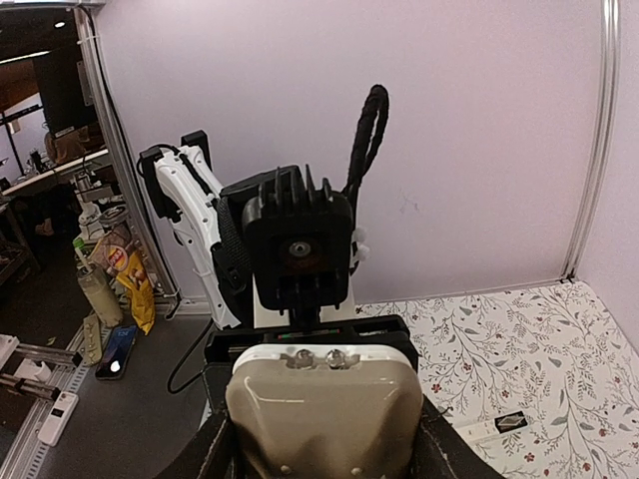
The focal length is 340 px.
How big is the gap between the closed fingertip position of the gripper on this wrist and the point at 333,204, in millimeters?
65

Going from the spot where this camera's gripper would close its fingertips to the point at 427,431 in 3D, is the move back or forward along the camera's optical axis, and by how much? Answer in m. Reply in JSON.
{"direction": "back", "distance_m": 0.022}

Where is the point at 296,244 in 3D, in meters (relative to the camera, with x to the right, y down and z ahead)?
(-0.009, 0.003, 0.116)

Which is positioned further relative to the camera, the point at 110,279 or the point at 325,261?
the point at 110,279

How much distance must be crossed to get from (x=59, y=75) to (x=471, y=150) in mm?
909

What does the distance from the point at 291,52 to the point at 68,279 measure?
2.834 metres

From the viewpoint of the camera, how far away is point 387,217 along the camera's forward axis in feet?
2.265

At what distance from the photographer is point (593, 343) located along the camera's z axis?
20.56 inches

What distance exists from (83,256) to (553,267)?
3.835ft

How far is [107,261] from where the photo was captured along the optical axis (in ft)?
2.156

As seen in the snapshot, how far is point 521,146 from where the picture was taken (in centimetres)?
59.5

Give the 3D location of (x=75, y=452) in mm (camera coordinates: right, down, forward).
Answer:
(-470, 412, 440)

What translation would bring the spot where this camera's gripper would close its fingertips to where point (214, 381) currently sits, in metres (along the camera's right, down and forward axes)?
(-0.046, 0.007, 0.034)

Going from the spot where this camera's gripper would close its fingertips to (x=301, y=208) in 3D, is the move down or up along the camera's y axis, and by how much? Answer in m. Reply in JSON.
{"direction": "up", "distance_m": 0.062}

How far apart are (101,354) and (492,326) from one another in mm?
874

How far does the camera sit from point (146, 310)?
0.721 metres

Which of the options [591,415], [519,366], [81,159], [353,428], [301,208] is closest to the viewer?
[353,428]

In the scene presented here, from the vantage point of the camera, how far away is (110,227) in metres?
0.708

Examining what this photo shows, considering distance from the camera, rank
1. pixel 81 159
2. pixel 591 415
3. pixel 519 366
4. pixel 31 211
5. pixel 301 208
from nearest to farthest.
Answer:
pixel 301 208
pixel 591 415
pixel 519 366
pixel 81 159
pixel 31 211

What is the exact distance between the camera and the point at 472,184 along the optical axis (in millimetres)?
644

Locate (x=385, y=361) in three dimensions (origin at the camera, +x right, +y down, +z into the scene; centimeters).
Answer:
(1.5, 2.9, 7.5)

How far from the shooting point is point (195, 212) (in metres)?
0.331

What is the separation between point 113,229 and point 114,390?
0.374 metres

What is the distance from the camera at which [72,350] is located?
66.4cm

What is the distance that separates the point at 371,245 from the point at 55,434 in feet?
2.587

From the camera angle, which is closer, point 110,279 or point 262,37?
point 262,37

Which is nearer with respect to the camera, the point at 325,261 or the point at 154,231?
the point at 325,261
